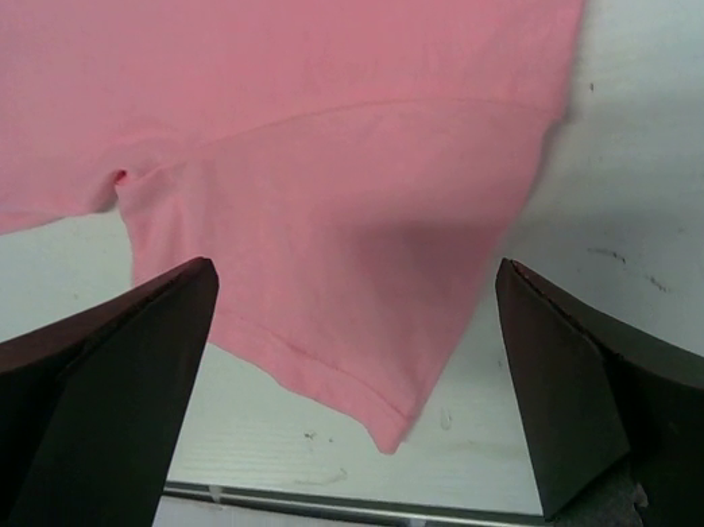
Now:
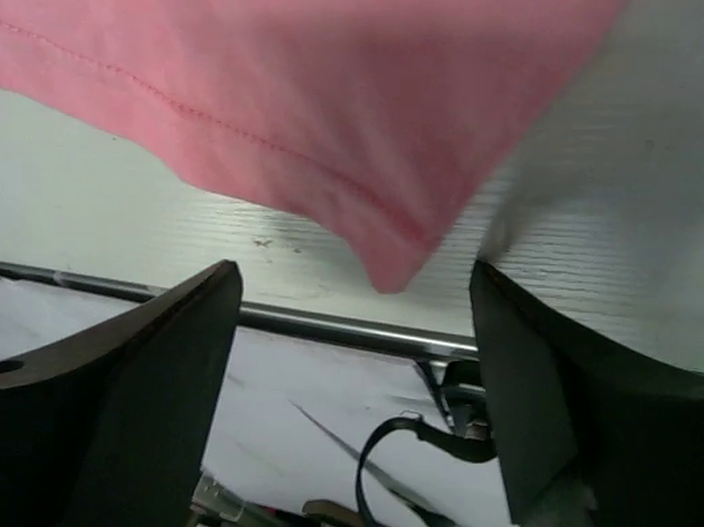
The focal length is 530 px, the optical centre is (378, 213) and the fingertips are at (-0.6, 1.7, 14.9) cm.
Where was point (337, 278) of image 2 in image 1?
[354, 462]
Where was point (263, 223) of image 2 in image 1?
[314, 420]
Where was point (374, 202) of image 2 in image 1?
[368, 388]
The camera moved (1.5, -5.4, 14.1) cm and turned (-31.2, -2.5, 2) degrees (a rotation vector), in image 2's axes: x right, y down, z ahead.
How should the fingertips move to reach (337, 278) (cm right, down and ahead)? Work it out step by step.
Match in image 1: (354, 462)
Lens distortion: small
Corrected for the turn = (354, 462) rotated by (31.2, 2.5, -2) degrees = (382, 157)
Disparity in y = 157 - 278 = -121 px
Pixels from centre = 157 - 213 = -56 px
Depth = (focal length * move down - pixels from centre * move ahead) / disparity = (530 * (-5.4) - (-56) * 14.1) / (-121) = (-2862 - (-789.6)) / (-121) = -2072.4 / (-121) = 17.1 cm
Right of the camera = (x - centre x) * depth / focal length = (337 - 378) * 17.1 / 530 = -1.3 cm
Down from the camera = (y - centre y) * depth / focal length = (278 - 213) * 17.1 / 530 = 2.1 cm
From the fingertips = (right, down, depth) - fingertips = (-1.3, 2.1, 17.1) - (-0.6, 1.7, 14.9) = (-0.7, 0.4, 2.2) cm
Would the fingertips close on that exact spot? no
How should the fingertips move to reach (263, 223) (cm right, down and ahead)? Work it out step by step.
Match in image 1: (314, 420)
Lens distortion: small
Corrected for the turn = (314, 420) rotated by (31.2, 2.5, -2) degrees = (343, 122)
Disparity in y = 122 - 223 = -101 px
Pixels from centre = 122 - 213 = -91 px
Depth = (focal length * move down - pixels from centre * move ahead) / disparity = (530 * (-5.4) - (-91) * 14.1) / (-101) = (-2862 - (-1283.1)) / (-101) = -1578.9 / (-101) = 15.6 cm
Right of the camera = (x - centre x) * depth / focal length = (263 - 378) * 15.6 / 530 = -3.4 cm
Down from the camera = (y - centre y) * depth / focal length = (223 - 213) * 15.6 / 530 = 0.3 cm
From the fingertips = (right, down, depth) - fingertips = (-3.4, 0.3, 15.6) - (-0.6, 1.7, 14.9) = (-2.8, -1.4, 0.7) cm
Would the fingertips close on that exact spot? maybe
